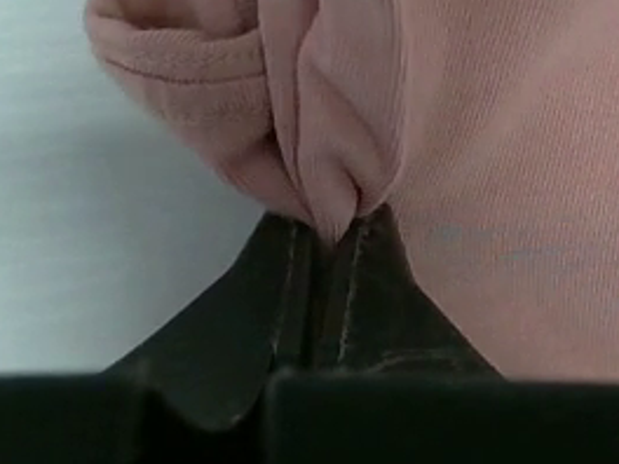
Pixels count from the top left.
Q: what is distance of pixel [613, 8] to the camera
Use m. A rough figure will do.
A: That's 0.14 meters.
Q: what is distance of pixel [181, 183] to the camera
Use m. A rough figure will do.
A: That's 0.15 meters.
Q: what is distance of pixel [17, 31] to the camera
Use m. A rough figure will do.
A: That's 0.14 meters.
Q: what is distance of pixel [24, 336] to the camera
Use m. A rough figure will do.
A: That's 0.16 meters.
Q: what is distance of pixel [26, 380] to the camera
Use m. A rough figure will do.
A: That's 0.04 meters.
